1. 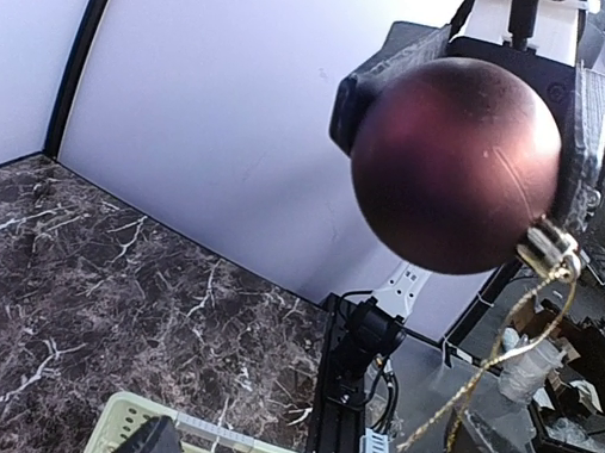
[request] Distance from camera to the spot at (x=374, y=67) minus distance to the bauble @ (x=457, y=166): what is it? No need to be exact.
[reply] 0.03 m
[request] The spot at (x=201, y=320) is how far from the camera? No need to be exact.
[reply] 0.60 m
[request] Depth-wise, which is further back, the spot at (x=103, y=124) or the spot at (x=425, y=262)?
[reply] the spot at (x=103, y=124)
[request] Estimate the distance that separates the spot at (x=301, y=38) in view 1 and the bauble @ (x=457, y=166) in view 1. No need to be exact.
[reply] 0.71 m
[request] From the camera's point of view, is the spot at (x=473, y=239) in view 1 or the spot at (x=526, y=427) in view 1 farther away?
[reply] the spot at (x=526, y=427) in view 1
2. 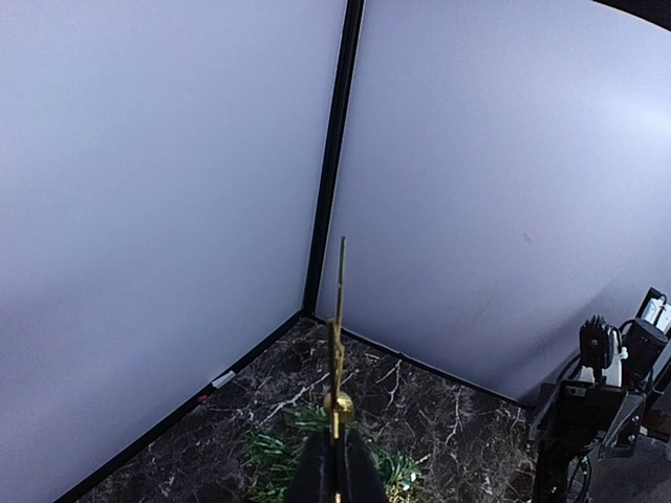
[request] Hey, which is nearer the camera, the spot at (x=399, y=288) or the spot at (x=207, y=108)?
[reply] the spot at (x=207, y=108)
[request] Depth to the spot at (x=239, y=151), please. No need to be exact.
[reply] 0.61 m
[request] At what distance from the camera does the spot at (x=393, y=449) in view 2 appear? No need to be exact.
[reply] 0.64 m
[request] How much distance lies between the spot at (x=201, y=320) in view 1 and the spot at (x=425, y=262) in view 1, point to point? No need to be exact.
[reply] 0.57 m
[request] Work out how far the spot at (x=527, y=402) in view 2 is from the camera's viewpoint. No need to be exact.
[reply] 0.82 m
